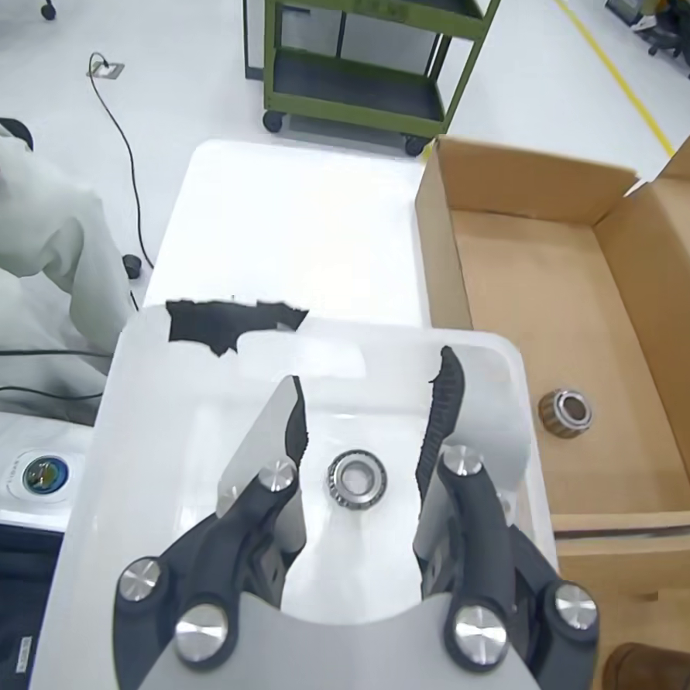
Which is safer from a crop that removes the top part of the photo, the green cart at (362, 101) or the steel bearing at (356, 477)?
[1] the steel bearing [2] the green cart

[1]

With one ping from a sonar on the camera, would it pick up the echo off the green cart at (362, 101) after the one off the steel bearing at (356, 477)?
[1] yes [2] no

[1]

